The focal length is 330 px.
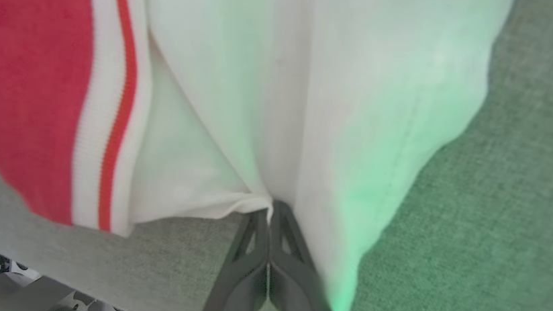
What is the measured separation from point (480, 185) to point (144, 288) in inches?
4.89

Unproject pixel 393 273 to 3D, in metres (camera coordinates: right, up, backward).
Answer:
(0.035, -0.036, -0.102)

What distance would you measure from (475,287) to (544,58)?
0.210 ft

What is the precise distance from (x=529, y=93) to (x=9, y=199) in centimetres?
18.7

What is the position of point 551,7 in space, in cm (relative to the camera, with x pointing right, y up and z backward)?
(5.9, 3.2, -7.1)

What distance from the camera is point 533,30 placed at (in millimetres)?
74

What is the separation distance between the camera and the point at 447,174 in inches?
3.49

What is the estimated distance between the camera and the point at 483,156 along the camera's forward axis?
0.085 metres

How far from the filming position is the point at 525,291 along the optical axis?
9.4 centimetres

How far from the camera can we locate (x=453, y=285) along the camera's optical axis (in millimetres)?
99

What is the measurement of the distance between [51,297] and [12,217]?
0.202m

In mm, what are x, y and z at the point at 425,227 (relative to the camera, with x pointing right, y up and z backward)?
(42, -20, -95)

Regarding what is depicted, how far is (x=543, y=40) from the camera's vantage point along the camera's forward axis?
2.91 inches

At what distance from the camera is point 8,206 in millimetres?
139

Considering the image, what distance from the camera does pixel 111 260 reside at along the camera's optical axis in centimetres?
13.4

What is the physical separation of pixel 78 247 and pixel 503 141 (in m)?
0.155

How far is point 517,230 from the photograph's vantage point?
0.089 m
